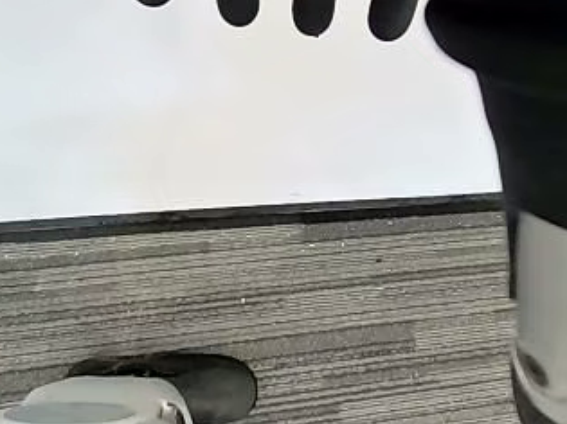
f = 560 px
Input: Relative to the camera, is the spot at x=130, y=236 farther off than the spot at x=254, y=115? (yes/no)
Output: yes
Input: From this vantage point, how far off is the spot at x=105, y=349? Answer in a sentence.
Output: By my estimate, the spot at x=105, y=349 is 22.2 inches from the camera.
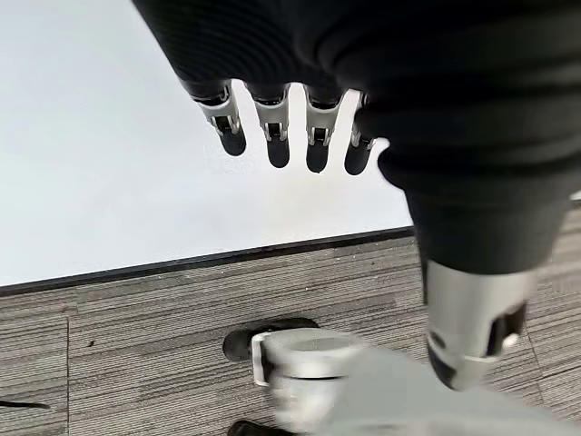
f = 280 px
Input: Relative to the camera, is the spot at x=14, y=330 farther off than the spot at x=97, y=36? (yes/no)
Output: yes
Input: From this vantage point, how far off is the spot at x=320, y=117? Answer in a sentence.
Output: By my estimate, the spot at x=320, y=117 is 6.1 inches from the camera.
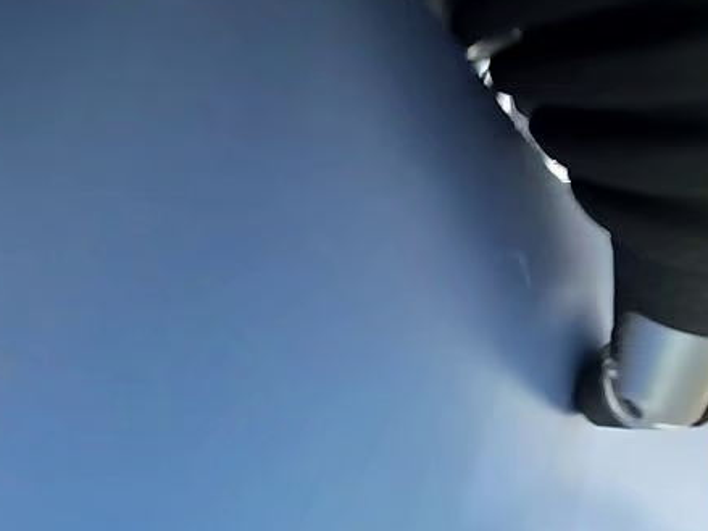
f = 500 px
Input: Relative to the camera, is the spot at x=563, y=331 farther off than the spot at x=108, y=455? (yes/no)
Output: yes
Input: From this vantage point, how far off is the spot at x=155, y=339? Answer in a sentence.
Output: By my estimate, the spot at x=155, y=339 is 2.4 inches from the camera.
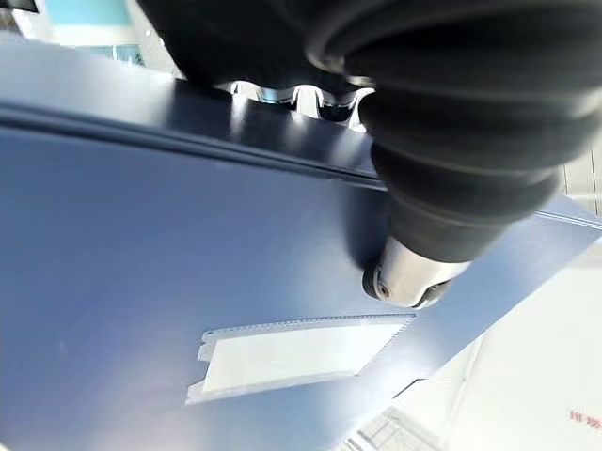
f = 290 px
Input: Relative to the camera, is the spot at x=276, y=121 farther off than the spot at x=370, y=78? (yes/no)
Output: yes
Input: From this vantage point, how far off is the spot at x=443, y=243? Answer in a sentence.
Output: By my estimate, the spot at x=443, y=243 is 3.2 inches from the camera.
